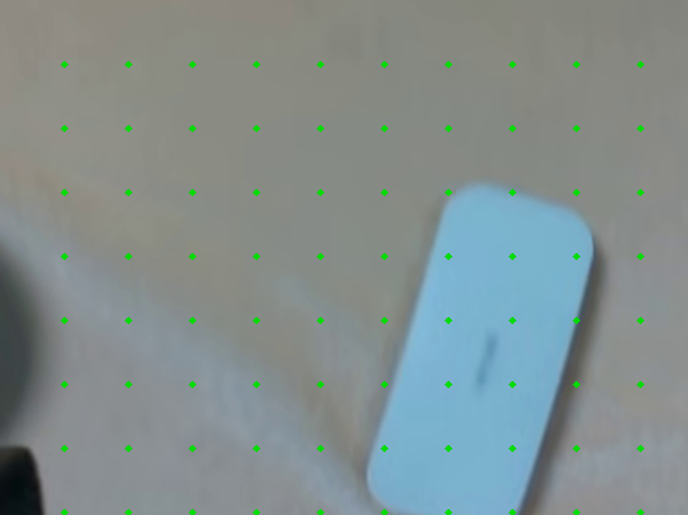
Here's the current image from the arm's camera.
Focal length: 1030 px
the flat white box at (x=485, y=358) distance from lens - 0.39 meters
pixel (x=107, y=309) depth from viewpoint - 0.40 meters
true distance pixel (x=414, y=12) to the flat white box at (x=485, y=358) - 0.14 meters
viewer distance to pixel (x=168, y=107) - 0.40 meters
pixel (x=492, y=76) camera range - 0.41 meters
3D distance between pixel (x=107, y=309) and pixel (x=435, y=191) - 0.14 meters
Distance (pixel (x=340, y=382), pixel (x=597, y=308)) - 0.11 meters
